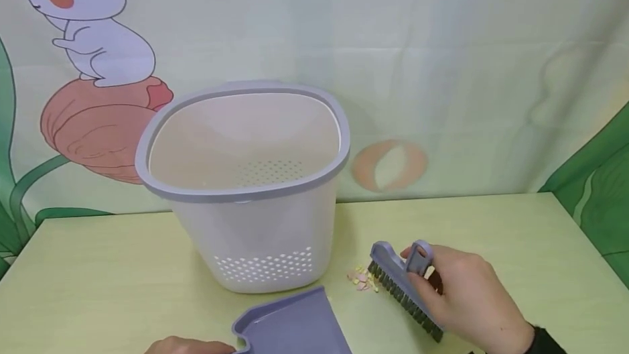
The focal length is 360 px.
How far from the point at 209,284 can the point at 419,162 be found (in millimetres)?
427

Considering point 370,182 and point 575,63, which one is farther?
point 370,182

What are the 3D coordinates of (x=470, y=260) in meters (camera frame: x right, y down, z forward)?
(0.163, 0.097, 0.370)

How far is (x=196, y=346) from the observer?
42.6 cm

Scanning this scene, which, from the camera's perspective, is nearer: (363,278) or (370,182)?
(363,278)

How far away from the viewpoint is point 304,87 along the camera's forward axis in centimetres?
48.5

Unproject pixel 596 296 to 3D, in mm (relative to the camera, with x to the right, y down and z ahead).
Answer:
(427, 202, 529)

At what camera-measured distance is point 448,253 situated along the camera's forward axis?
38.2 centimetres

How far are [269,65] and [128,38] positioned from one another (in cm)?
17.9

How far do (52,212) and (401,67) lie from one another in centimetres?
69.0

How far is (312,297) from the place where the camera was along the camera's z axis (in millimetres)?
553

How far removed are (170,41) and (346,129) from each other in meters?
0.261

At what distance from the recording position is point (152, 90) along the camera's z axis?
0.523 m

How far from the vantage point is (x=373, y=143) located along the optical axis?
62.5 cm

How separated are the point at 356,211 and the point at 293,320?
0.246 metres

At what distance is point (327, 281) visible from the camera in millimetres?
592

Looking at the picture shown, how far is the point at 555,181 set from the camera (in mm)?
689

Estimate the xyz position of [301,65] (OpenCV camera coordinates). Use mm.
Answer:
(-17, -175, 500)

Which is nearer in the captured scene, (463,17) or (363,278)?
(463,17)

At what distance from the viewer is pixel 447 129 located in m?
0.604

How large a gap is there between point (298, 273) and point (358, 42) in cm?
37.1
